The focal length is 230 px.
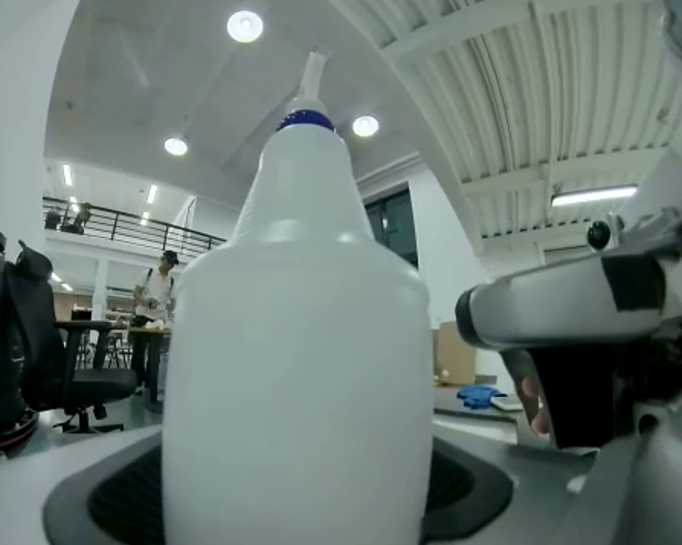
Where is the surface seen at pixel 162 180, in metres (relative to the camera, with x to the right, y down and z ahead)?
(-4.104, -2.414, 4.462)

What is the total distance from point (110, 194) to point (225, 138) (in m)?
3.243

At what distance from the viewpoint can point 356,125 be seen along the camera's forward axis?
4346 millimetres

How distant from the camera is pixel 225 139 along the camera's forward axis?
458.4cm

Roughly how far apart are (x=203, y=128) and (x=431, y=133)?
15.622 ft

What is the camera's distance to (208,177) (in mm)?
5231

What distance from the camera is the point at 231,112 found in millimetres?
3970

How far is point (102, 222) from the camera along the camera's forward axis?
3.686 meters

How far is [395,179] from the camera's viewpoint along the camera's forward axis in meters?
5.377

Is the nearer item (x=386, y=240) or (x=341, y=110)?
(x=341, y=110)

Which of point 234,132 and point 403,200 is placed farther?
point 403,200

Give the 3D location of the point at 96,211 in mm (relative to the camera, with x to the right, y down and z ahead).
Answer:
(-5544, -1784, 3624)

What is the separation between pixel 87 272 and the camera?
3.142 meters

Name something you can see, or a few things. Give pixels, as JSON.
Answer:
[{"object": "bottle", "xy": [295, 414]}]

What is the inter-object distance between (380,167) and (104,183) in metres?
6.607

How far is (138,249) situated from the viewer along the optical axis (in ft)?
12.402

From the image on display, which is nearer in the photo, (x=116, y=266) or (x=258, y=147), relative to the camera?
(x=116, y=266)

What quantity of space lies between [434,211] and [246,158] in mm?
4466
